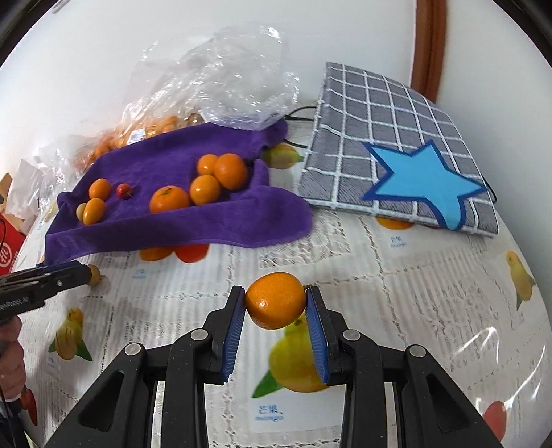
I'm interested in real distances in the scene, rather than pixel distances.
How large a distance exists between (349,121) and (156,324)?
0.326 meters

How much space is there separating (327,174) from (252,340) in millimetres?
171

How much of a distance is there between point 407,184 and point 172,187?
24.2 centimetres

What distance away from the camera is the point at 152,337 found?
14.4cm

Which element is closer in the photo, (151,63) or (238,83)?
(238,83)

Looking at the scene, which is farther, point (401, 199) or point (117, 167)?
point (117, 167)

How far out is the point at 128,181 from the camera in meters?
0.298

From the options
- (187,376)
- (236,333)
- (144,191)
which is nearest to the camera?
(187,376)

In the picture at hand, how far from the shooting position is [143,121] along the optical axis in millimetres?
386

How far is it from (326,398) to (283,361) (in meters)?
0.039

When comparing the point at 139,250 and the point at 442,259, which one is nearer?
the point at 442,259

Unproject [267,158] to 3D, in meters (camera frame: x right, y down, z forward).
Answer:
(-0.011, -0.084, 0.275)

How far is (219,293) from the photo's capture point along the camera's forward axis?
0.550ft

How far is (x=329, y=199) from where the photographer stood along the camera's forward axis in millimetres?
201

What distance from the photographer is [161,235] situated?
197mm

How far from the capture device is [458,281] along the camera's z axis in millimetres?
145

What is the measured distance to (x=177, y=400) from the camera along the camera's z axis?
0.043 metres

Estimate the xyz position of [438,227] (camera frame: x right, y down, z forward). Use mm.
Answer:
(166, 1, 185)

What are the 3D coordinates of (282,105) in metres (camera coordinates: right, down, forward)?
(0.009, -0.170, 0.287)

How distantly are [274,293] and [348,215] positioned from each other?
0.129 meters

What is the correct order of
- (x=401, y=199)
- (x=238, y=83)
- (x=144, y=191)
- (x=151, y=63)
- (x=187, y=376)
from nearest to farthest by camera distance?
(x=187, y=376), (x=401, y=199), (x=144, y=191), (x=238, y=83), (x=151, y=63)

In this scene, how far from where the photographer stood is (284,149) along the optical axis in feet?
1.008
